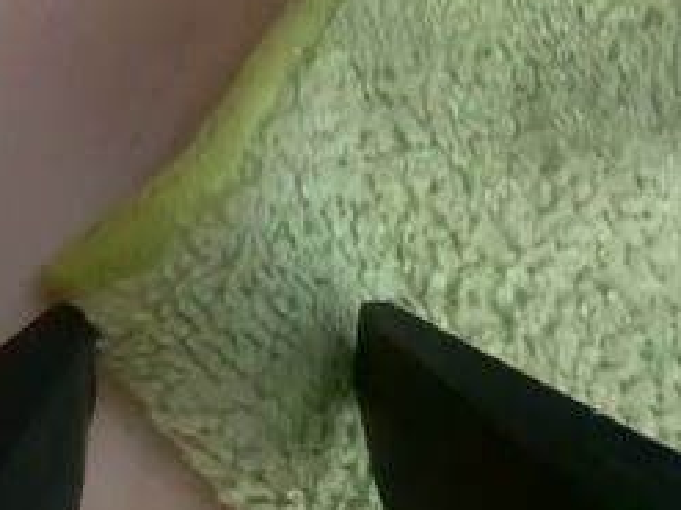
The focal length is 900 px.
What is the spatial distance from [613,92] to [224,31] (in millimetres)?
65

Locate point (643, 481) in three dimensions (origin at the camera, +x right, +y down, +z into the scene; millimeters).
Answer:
(21, 16, 70)

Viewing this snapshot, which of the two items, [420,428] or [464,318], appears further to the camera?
[464,318]

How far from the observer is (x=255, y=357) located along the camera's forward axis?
0.11 meters

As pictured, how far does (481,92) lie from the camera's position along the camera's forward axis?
140 mm

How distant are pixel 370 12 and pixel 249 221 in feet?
0.13

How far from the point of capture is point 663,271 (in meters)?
0.15

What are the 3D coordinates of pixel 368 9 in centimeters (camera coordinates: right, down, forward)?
(0.4, -3.6, 13.3)

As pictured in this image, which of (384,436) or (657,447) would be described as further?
(384,436)

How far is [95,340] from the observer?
103 mm

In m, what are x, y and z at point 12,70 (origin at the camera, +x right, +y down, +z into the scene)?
(-0.041, -0.023, 0.107)

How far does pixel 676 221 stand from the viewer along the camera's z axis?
155mm

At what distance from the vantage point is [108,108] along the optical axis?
11.3 centimetres

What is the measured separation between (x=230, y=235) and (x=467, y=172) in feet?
0.13

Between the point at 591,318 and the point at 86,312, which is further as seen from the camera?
the point at 591,318

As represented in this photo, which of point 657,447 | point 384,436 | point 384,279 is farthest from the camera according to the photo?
point 384,279

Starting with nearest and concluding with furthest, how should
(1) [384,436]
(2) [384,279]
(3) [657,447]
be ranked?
1. (3) [657,447]
2. (1) [384,436]
3. (2) [384,279]

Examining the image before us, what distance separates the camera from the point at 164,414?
4.15 inches

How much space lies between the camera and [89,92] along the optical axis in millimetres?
112

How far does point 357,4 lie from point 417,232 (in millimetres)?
34

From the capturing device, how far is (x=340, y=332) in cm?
11.8
